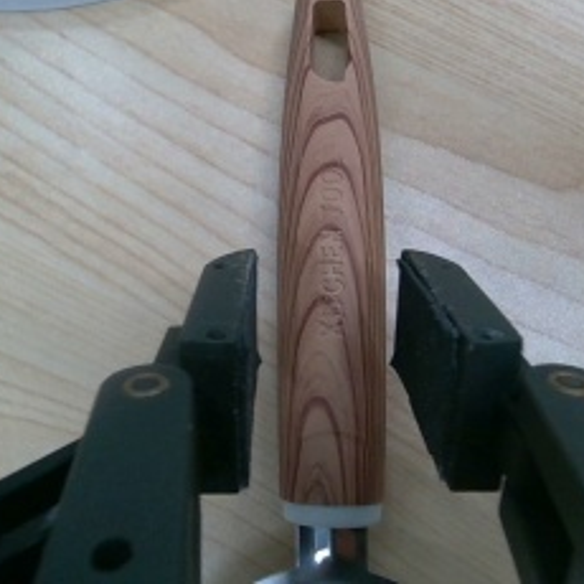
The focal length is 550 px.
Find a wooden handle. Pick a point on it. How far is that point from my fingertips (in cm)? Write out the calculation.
Where the fingertips would meet: pixel (339, 311), depth: about 11.2 cm
Wooden handle: pixel (331, 298), depth: about 9.3 cm
Ahead = object depth - fingertip depth = 9.3 - 11.2 = -1.9 cm
Right of the fingertips: about -0.3 cm
Down from the fingertips: about -0.3 cm
Distance = sqrt(ahead^2 + right^2 + down^2) = sqrt((-1.9)^2 + (-0.3)^2 + (-0.3)^2) = 1.9 cm
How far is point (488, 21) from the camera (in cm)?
14.1
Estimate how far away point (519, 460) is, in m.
0.070
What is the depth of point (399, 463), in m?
0.125
